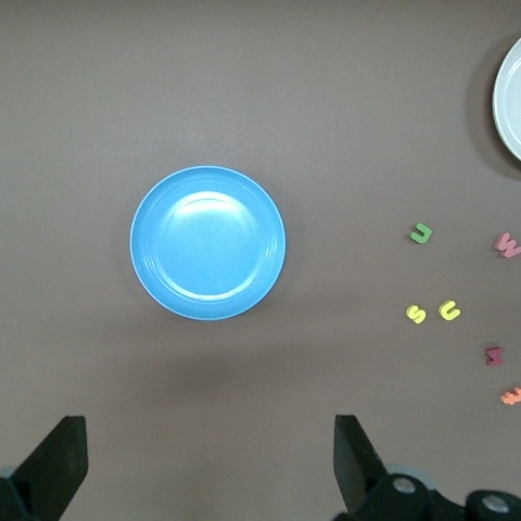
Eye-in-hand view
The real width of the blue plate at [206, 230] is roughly 20 cm.
